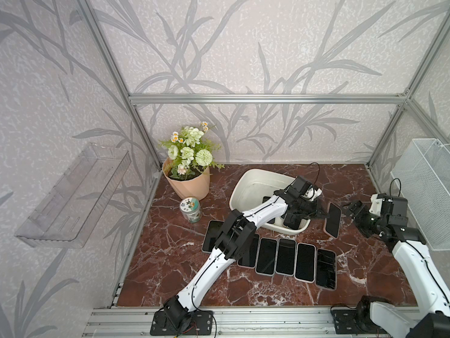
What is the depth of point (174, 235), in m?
0.962
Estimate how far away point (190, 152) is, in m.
0.850
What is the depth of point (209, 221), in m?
0.992
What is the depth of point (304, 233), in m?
0.969
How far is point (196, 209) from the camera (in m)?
0.957
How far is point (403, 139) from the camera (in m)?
1.025
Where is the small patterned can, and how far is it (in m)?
(190, 207), 0.949 m
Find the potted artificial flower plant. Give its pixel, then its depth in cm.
(186, 169), 95.1 cm
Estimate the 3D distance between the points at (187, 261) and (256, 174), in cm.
48.7
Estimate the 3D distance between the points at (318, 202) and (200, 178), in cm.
49.4
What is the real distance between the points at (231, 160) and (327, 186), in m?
0.537
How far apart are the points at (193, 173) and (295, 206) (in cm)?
45.9
